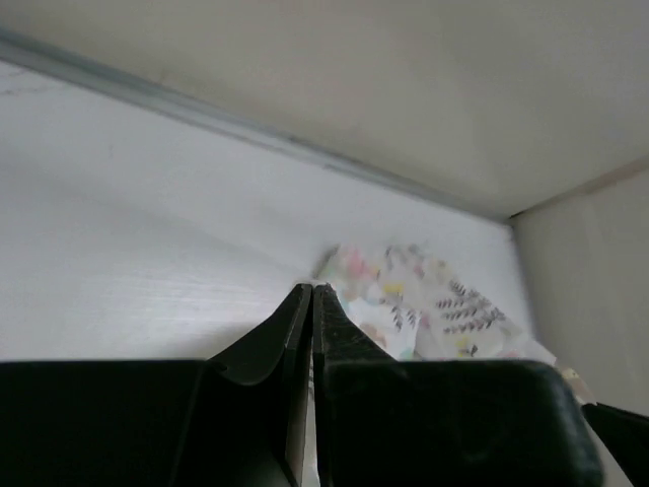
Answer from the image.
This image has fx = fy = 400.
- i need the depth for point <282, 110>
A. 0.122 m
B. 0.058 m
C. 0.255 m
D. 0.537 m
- D.
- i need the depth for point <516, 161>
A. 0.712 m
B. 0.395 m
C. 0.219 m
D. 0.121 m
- A.
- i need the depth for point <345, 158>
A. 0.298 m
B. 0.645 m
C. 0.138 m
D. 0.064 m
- B.
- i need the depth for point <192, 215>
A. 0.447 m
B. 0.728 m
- A.
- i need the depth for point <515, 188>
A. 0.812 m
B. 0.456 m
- A.
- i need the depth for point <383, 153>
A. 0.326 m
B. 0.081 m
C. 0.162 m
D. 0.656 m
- D.
